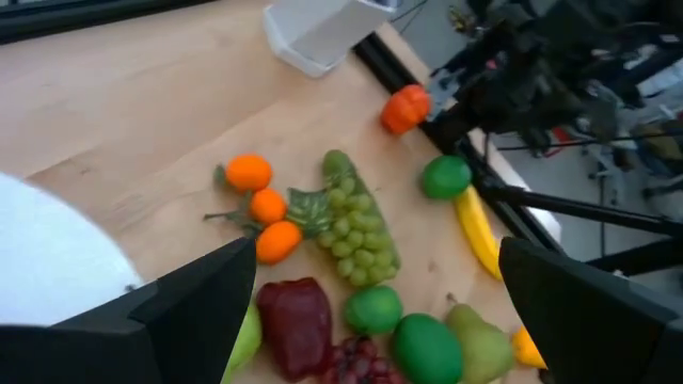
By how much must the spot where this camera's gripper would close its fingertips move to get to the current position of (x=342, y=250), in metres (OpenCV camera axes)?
(-0.012, 0.037, 0.246)

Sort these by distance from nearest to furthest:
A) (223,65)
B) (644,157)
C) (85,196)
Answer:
1. (85,196)
2. (223,65)
3. (644,157)

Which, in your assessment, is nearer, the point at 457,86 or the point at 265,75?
the point at 265,75

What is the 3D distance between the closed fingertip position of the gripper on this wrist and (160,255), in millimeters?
248

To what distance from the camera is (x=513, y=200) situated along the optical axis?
59.9cm

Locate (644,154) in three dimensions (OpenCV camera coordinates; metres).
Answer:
(2.967, -0.407, 3.380)

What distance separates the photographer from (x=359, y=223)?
355 millimetres

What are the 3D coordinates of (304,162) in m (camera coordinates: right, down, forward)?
(-0.049, -0.040, 0.426)

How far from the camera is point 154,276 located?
281 mm

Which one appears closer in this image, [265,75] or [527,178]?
[265,75]

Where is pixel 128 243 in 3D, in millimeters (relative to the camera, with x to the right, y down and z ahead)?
(-177, 40, 281)

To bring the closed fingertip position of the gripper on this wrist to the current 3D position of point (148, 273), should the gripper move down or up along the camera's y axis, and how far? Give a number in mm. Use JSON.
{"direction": "down", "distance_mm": 45}

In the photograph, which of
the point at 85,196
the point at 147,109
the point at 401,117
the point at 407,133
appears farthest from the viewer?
the point at 407,133

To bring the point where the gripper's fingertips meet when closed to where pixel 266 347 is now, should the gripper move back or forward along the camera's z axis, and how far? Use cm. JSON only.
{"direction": "forward", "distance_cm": 19.6}

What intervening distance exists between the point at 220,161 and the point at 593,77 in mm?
390

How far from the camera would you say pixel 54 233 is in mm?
254

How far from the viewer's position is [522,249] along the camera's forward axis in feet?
0.308

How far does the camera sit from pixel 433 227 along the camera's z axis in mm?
513

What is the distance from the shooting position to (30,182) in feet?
0.856

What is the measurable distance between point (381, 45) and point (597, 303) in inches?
24.44

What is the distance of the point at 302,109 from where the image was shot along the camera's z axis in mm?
464

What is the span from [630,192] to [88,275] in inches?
190.46

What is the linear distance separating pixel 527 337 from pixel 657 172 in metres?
4.136

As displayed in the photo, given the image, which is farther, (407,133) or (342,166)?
(407,133)

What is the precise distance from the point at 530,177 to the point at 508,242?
3077 millimetres

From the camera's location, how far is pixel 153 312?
0.062 meters

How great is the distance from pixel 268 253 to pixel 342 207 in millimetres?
95
